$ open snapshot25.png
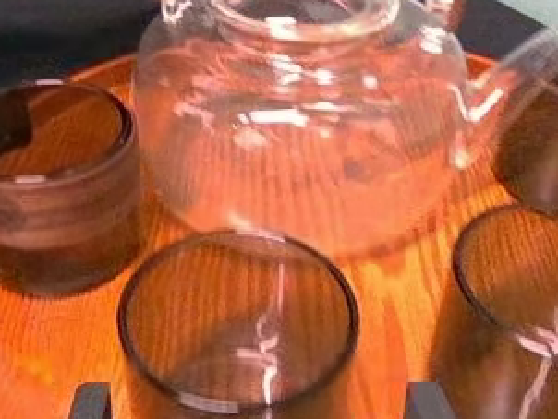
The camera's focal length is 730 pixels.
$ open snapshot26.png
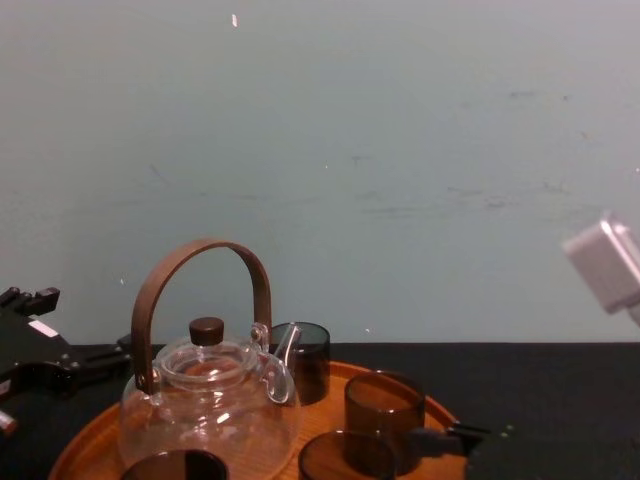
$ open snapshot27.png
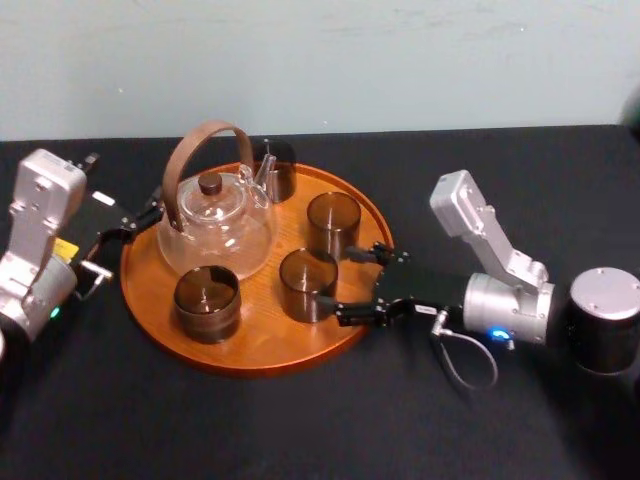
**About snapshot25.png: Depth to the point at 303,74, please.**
roughly 26.5 centimeters

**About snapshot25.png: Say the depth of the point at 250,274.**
roughly 24.3 centimeters

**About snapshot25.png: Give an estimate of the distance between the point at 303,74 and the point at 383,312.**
roughly 9.5 centimeters

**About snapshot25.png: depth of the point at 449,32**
roughly 28.5 centimeters

